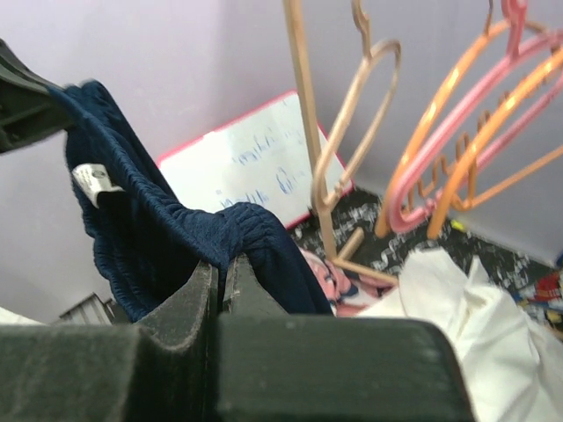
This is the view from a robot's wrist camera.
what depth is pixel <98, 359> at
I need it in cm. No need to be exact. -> 3 cm.
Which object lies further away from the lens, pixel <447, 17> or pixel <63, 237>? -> Pixel <63, 237> is the farther one.
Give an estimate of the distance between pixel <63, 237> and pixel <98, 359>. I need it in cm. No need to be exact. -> Close to 93 cm.
